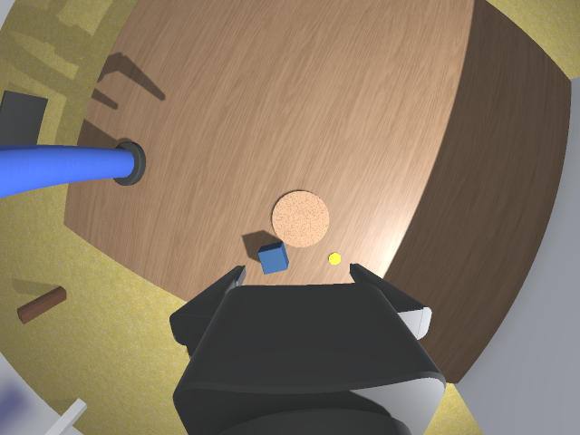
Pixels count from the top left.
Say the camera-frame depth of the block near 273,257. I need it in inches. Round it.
Close to 16 inches.
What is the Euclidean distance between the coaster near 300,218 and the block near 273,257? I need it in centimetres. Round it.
Close to 8 centimetres.
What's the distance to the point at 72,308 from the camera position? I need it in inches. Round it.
It's 54 inches away.
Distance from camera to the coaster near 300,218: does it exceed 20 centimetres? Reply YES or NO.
YES
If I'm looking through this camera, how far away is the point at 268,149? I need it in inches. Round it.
I'd estimate 17 inches.
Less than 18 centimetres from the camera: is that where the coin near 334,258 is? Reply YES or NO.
NO
